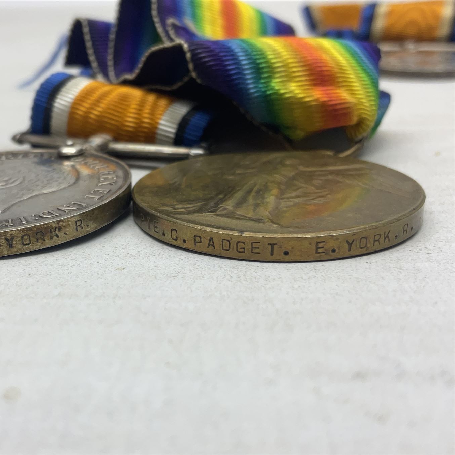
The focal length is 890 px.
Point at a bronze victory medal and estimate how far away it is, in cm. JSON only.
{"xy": [278, 205], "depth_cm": 11.2}
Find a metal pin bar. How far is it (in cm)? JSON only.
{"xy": [109, 147], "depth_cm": 14.3}
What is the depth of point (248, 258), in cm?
10.7
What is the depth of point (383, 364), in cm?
9.1
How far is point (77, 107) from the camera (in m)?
0.149
